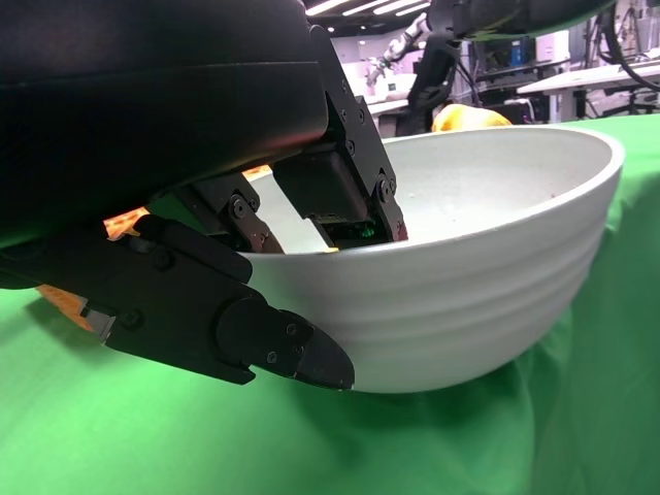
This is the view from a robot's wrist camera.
The camera sees the bowl at 464,299 at a depth of 0.123 meters.
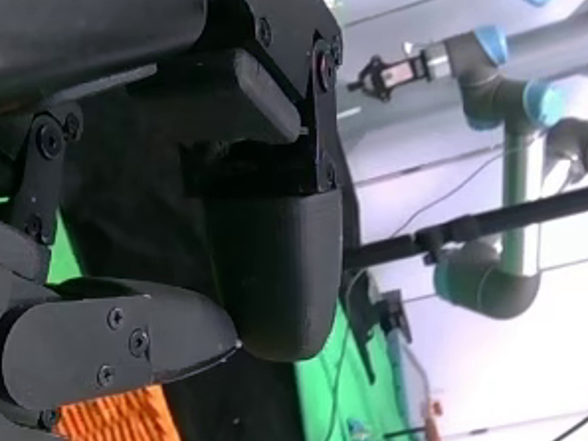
The camera sees point 385,228 at a depth of 2.036 meters.
